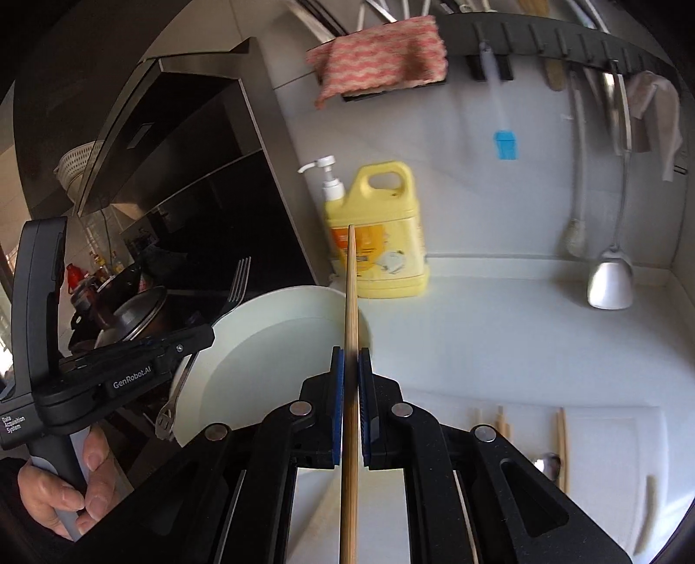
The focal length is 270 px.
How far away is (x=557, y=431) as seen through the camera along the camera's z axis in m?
0.18

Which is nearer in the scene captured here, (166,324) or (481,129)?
(481,129)

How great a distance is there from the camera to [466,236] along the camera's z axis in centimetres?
41.1

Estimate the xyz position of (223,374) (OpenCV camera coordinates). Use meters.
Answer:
(-0.196, 0.121, 0.374)

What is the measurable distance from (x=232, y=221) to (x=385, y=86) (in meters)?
0.38

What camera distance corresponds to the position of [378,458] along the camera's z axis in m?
0.06

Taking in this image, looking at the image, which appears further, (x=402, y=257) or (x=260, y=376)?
(x=402, y=257)

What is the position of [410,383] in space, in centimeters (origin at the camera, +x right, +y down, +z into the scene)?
(7.5, 10.5, 30.6)

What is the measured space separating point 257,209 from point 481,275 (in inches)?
16.14

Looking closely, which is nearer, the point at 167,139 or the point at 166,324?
the point at 166,324

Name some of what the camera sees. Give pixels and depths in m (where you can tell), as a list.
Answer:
- cutting board [608,443]
- bench [500,339]: 0.316 m

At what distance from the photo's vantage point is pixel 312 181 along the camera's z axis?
45.5cm

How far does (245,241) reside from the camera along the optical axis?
50.0cm

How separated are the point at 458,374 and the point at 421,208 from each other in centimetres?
26.7

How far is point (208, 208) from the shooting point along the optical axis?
481 mm

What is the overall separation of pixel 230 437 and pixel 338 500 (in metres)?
0.21

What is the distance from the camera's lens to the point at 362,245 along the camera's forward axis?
393mm

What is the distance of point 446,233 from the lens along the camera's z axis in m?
0.42
